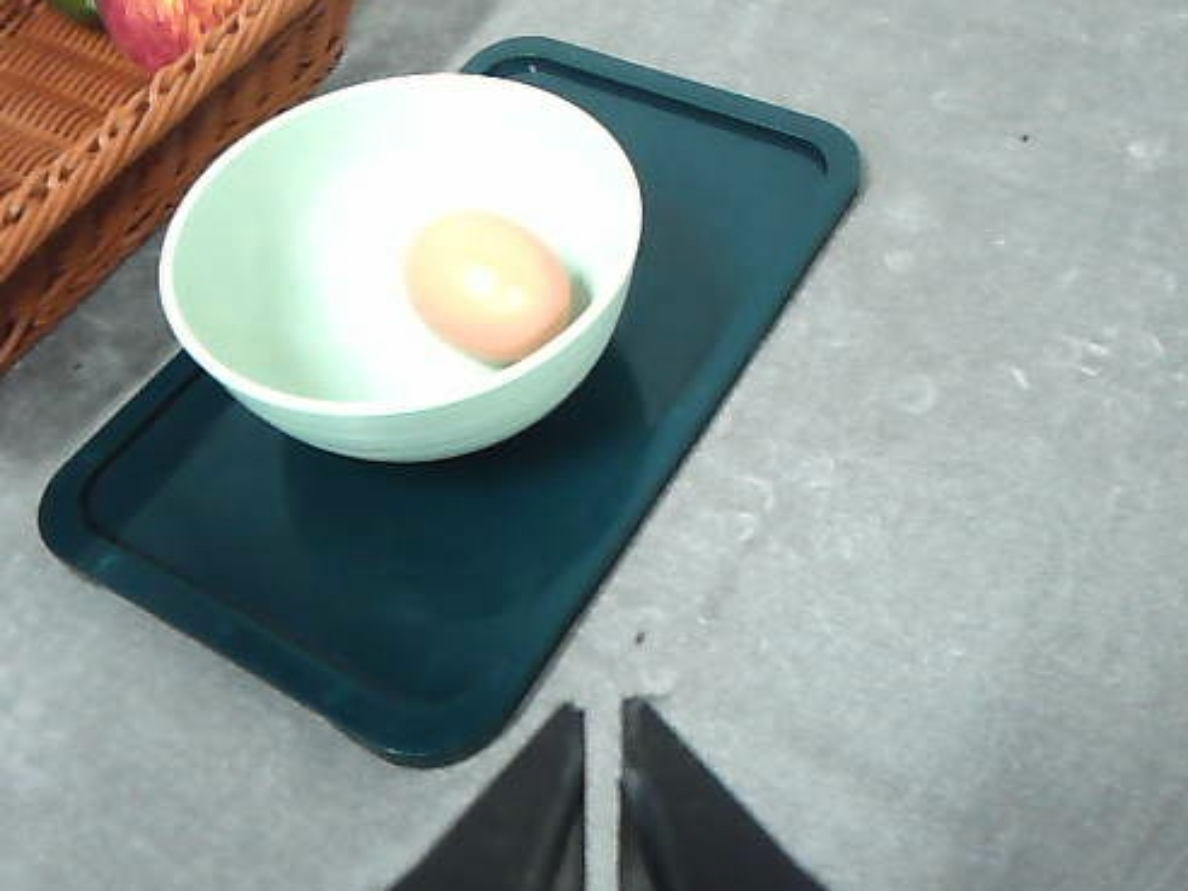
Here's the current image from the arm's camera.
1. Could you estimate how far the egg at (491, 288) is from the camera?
Roughly 31.4 cm.
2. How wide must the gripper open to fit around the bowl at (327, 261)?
Roughly 13.0 cm.
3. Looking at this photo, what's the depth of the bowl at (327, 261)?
Roughly 35.0 cm.
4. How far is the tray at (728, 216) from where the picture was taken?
Roughly 38.0 cm.
